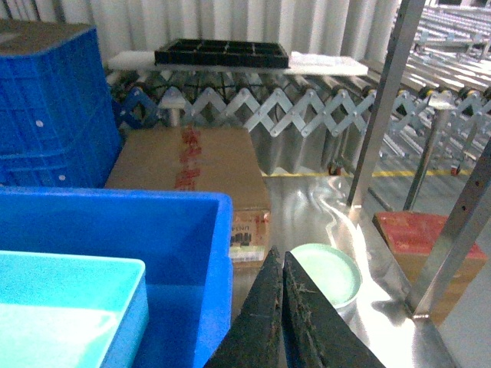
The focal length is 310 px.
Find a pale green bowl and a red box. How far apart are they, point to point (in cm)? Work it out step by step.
Pale green bowl: pixel (327, 272), depth ≈ 76.1 cm
Red box: pixel (419, 230), depth ≈ 100.8 cm
Offset in the image plane ≈ 37.3 cm
Depth offset = 100.8 − 76.1 = 24.7 cm
Straight-line distance = √(offset in the image plane² + depth offset²) = √(37.3² + 24.7²) = 44.7 cm
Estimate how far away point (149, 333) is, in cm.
41.5
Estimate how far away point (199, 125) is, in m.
1.040
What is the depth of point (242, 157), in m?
0.865
